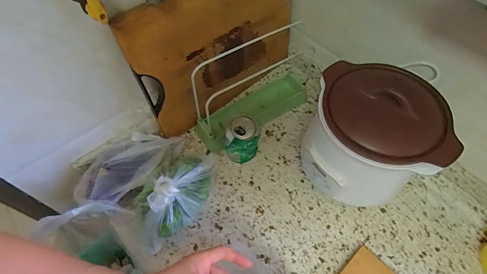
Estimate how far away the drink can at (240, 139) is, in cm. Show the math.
Edges: (242, 115), (242, 163)
Real span: about 9.9 cm
Apparent span = 163 - 115 = 48 px
Focal length: about 290 px
Distance = focal length * real span / apparent span = 290 * 9.9 / 48 = 59.8 cm
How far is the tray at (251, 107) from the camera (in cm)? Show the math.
Edges: (201, 140), (301, 83)
Real span: about 27.2 cm
Apparent span = sqrt((301 - 201)^2 + (140 - 83)^2) = 115 px
Distance = focal length * real span / apparent span = 290 * 27.2 / 115 = 68.6 cm
